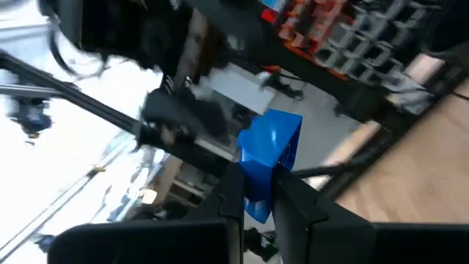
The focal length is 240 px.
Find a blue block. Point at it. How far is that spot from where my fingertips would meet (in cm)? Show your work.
Where the fingertips would meet: at (258, 173), depth ~ 10.9 cm
Blue block: at (267, 141), depth ~ 10.3 cm
Forward = object depth - fingertip depth = 10.3 - 10.9 = -0.6 cm
Right of the fingertips ~ 0.4 cm
Down from the fingertips ~ -1.5 cm
Distance = sqrt(forward**2 + right**2 + down**2) = sqrt((-0.6)**2 + 0.4**2 + (-1.5)**2) = 1.7 cm
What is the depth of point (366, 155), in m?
0.583
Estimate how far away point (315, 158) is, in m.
2.770
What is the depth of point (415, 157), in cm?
47.3
